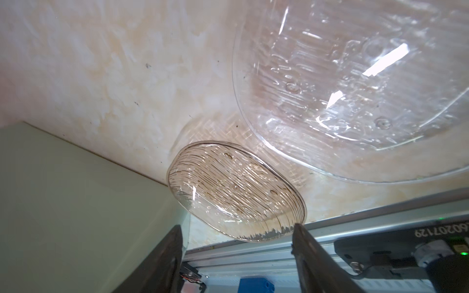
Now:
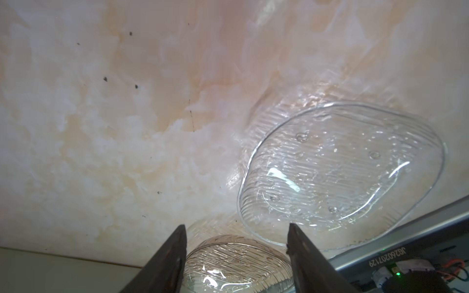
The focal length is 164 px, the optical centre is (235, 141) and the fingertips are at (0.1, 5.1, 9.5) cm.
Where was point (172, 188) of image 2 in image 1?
[161, 58]
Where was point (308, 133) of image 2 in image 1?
out of view
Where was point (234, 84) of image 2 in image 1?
out of view
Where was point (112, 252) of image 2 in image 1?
[115, 150]
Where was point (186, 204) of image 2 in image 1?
[178, 90]
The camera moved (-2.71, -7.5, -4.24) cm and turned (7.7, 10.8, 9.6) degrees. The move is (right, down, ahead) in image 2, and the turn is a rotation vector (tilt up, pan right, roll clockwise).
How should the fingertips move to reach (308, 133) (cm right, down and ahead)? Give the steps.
In image 1: out of view, so can't triangulate
Estimated depth ≈ 13.1 cm
Right of the camera = (x − centre x) × depth ÷ focal length = (308 − 235) × 13.1 ÷ 164 = 5.8 cm
Down from the camera = (y − centre y) × depth ÷ focal length = (133 − 141) × 13.1 ÷ 164 = -0.6 cm
From the fingertips = (right, down, depth) − fingertips = (5.8, -0.6, 13.1) − (0.1, 5.1, 9.5) = (5.7, -5.7, 3.6) cm
Is that point where the fingertips would close? no
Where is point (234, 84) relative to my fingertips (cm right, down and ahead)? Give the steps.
In image 1: out of view, so can't triangulate
Estimated depth ≈ 11.5 cm
Right of the camera ≈ 0.0 cm
Down from the camera ≈ -3.7 cm
From the fingertips = (right, down, depth) − fingertips = (0.0, -3.7, 11.5) − (0.1, 5.1, 9.5) = (-0.1, -8.8, 2.0) cm
Is that point where the fingertips would close? no
